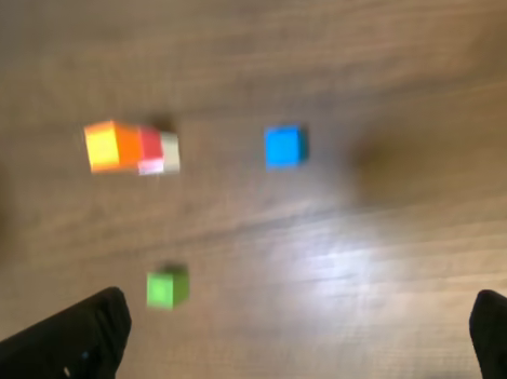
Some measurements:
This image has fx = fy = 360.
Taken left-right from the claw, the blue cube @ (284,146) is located 1.5 cm left.
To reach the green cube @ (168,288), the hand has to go left.
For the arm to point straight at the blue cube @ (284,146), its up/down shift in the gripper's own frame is 2.0 cm down.
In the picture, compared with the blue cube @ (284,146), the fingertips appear lower.
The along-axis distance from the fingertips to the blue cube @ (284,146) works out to 18.5 cm.
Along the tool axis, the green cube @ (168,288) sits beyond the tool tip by 15.6 cm.
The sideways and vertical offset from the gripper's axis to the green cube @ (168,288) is 11.7 cm left and 14.0 cm down.
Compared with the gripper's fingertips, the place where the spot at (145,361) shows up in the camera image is lower.
